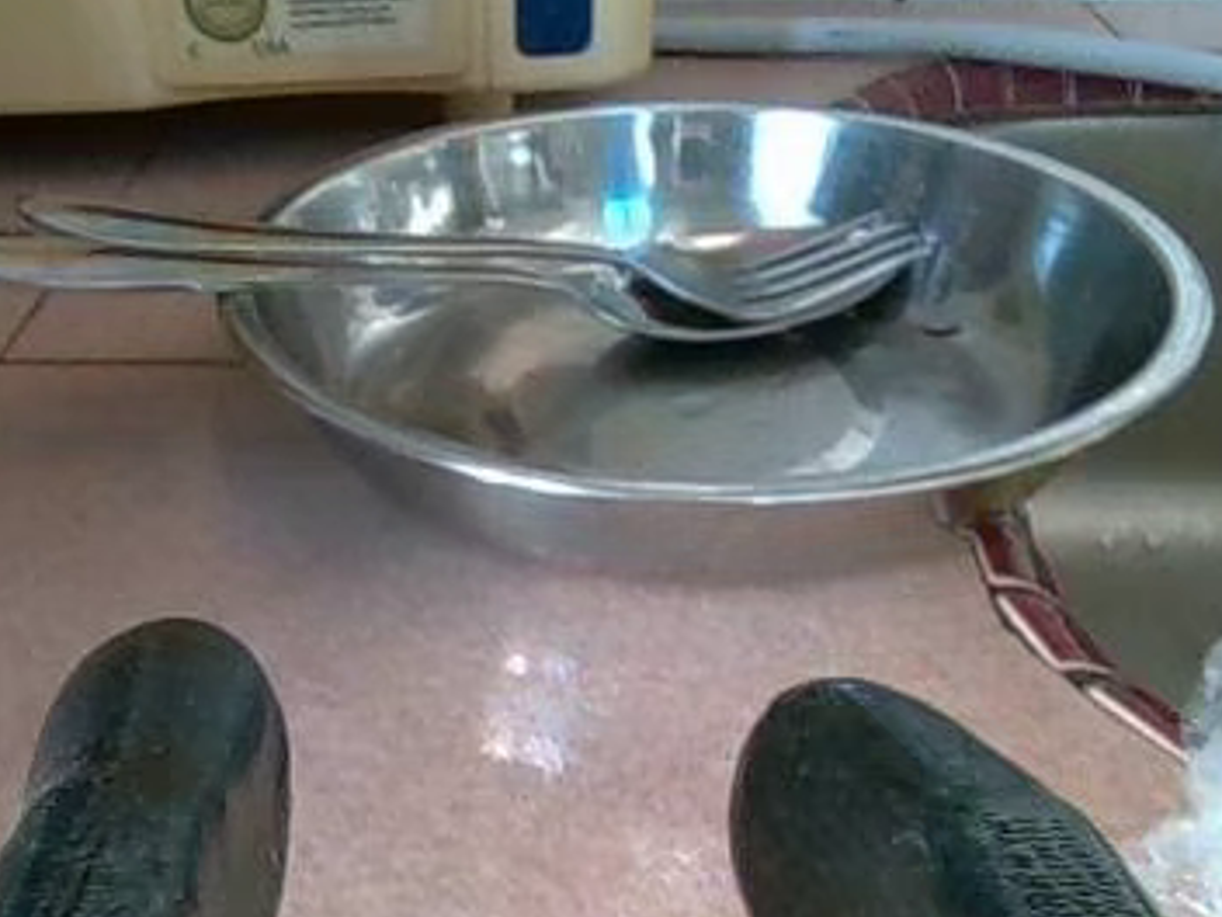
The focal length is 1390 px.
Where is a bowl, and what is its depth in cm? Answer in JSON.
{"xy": [1050, 321], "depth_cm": 26.1}
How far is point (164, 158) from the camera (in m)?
0.38
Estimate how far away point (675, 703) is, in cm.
20.5
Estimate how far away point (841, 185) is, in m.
0.29
